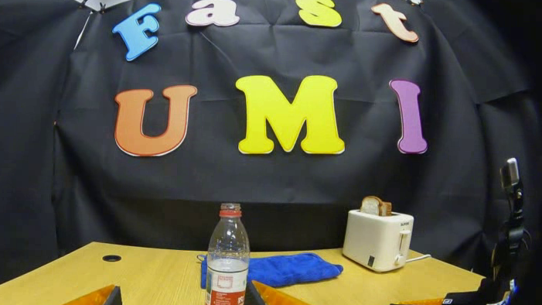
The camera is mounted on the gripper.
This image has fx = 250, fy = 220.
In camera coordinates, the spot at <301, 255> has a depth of 0.591 metres.
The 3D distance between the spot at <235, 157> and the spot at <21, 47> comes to 0.973 metres.
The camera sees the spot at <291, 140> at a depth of 0.720 metres.
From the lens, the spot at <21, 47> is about 0.503 metres away.
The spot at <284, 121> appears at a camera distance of 0.729 metres.
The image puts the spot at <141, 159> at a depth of 0.670 metres.
